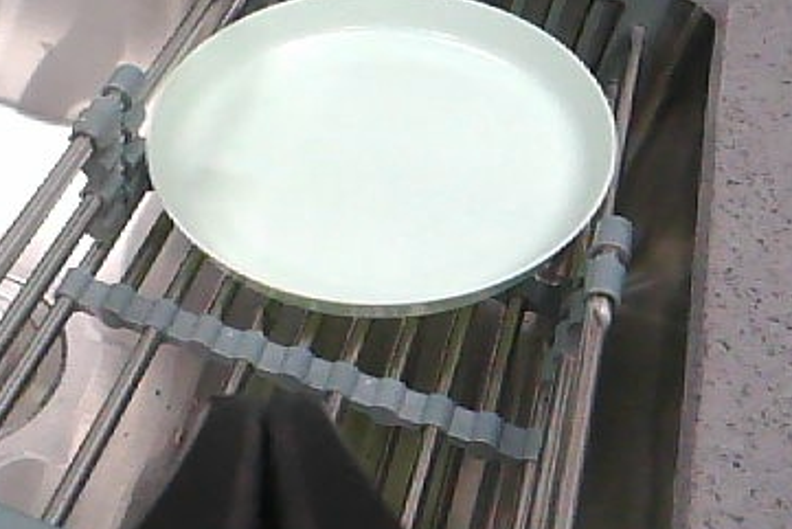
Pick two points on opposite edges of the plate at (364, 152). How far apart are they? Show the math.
Physical span ≈ 17.0 cm
Endpoints: (148, 152), (615, 152)
Span in the image = 615 - 148 = 467 px
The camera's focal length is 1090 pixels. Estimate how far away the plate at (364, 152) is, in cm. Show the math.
Distance = focal length * physical span / span in the image = 1090 * 17.0 / 467 = 39.7 cm
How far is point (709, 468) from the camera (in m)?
0.278
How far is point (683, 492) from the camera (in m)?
0.275
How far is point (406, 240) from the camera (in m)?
0.388
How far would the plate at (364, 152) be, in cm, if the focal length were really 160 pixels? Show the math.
Distance = focal length * physical span / span in the image = 160 * 17.0 / 467 = 5.8 cm
